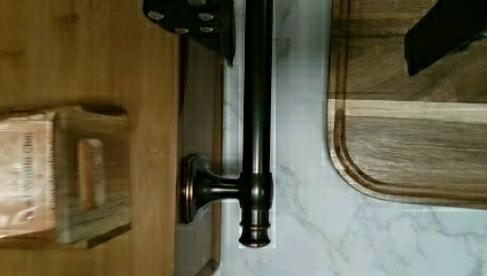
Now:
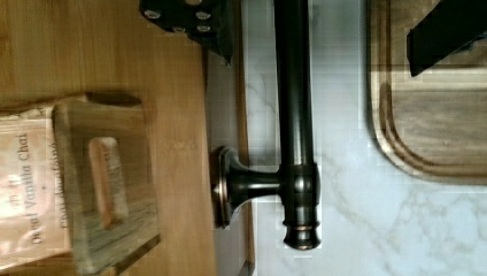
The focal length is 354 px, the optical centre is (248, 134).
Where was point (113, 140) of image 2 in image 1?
[99, 142]
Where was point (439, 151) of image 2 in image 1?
[383, 172]
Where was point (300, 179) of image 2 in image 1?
[256, 186]
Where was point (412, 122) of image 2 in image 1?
[361, 144]
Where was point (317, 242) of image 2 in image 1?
[267, 241]
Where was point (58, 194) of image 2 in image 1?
[50, 182]
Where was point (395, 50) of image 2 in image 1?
[351, 80]
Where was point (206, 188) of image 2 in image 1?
[172, 187]
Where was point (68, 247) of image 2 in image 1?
[53, 225]
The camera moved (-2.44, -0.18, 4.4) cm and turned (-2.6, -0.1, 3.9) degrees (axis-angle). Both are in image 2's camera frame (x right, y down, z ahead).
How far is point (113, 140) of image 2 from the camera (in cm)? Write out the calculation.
In image 1: (99, 142)
Lens distortion: small
Without the rotation = (99, 142) rotated by (2.6, 0.1, -3.9) degrees = (100, 136)
Shift in x = 100 − 113 = -13 px
Pixels from centre = 100 − 248 = -148 px
Depth = (focal length × move right − pixels from centre × move ahead) / shift = (354 × (-2.44) − (-148) × 4.4) / (-13) = (-863.76 − (-651.2)) / (-13) = -212.56 / (-13) = 16.4 cm
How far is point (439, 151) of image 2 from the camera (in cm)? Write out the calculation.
In image 1: (383, 172)
Lens distortion: small
Without the rotation = (383, 172) rotated by (2.6, 0.1, -3.9) degrees = (385, 147)
Shift in x = 385 − 439 = -54 px
Pixels from centre = 385 − 248 = 137 px
Depth = (focal length × move right − pixels from centre × move ahead) / shift = (354 × (-2.44) − 137 × 4.4) / (-54) = (-863.76 − 602.8) / (-54) = -1466.56 / (-54) = 27.2 cm
